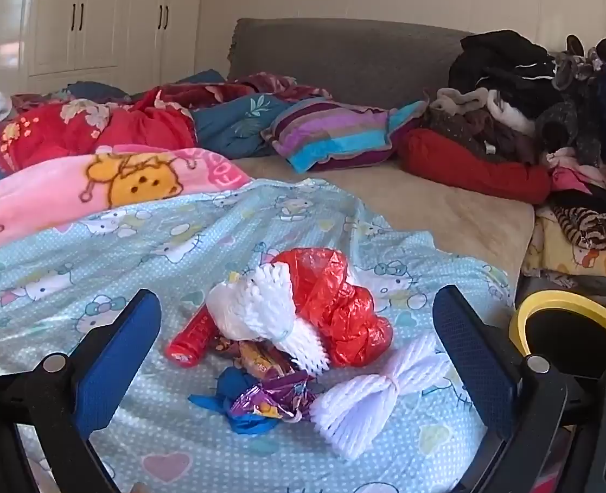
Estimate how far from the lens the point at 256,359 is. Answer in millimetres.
The camera is 276 millimetres from the point at 256,359.
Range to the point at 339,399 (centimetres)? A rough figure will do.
Roughly 24 centimetres.
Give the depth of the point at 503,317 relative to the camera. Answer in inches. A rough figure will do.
Depth: 16 inches.
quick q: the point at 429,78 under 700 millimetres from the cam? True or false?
False
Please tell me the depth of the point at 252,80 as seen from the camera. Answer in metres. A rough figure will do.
It's roughly 1.39 metres from the lens.
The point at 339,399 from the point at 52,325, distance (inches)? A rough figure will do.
Estimated: 12 inches.
